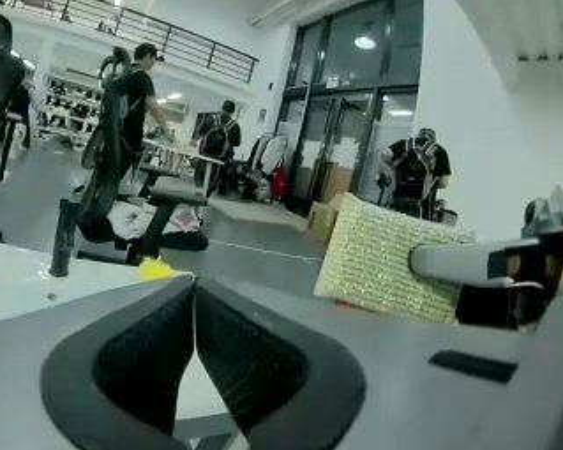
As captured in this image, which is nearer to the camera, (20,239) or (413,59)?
(20,239)

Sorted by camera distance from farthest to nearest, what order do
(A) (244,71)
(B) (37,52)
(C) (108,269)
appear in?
(A) (244,71) > (B) (37,52) > (C) (108,269)

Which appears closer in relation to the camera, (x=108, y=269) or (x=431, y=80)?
(x=108, y=269)

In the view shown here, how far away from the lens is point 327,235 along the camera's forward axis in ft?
12.451

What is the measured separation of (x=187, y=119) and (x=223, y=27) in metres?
2.455

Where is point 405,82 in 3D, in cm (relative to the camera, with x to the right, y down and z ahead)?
(206.3, -206.3, 386.1)

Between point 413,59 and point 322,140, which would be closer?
point 413,59

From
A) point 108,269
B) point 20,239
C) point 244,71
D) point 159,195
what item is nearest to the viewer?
point 108,269

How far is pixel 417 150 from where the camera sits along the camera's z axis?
2272 mm

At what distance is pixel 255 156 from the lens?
18.092 feet

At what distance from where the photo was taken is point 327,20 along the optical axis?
192.93 inches

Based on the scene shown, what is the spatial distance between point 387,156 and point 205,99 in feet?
15.299

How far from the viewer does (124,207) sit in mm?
902

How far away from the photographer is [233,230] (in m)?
3.266

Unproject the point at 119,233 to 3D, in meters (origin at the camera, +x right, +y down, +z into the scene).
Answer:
(-0.567, 0.058, 0.849)

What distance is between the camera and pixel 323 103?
5.037 metres

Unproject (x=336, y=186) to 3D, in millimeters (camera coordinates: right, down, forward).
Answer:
(953, -644, 4772)

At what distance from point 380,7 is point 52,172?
609.7 centimetres

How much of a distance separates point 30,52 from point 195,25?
3.745 meters

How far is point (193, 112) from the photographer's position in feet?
17.993

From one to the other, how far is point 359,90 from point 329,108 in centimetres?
71.2

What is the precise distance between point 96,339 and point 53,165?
4.037 metres

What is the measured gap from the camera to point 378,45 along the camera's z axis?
412.9 centimetres
